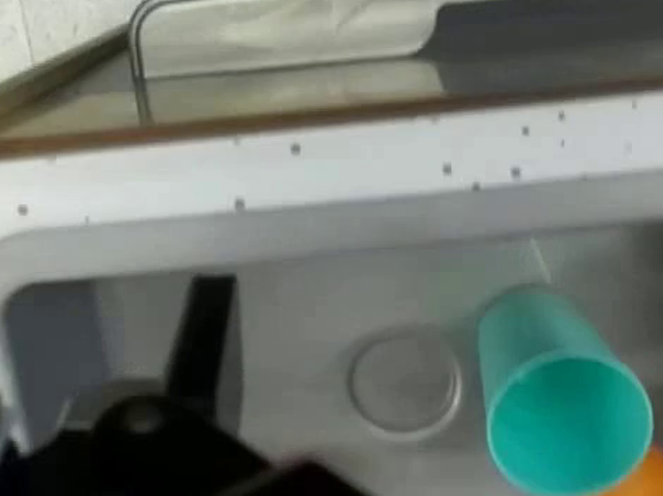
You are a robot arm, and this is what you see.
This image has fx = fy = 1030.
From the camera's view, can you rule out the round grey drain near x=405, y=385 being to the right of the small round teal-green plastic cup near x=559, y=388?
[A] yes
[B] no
A
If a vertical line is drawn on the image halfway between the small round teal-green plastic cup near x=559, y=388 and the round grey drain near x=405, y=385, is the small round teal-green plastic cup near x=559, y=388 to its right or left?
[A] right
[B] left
A
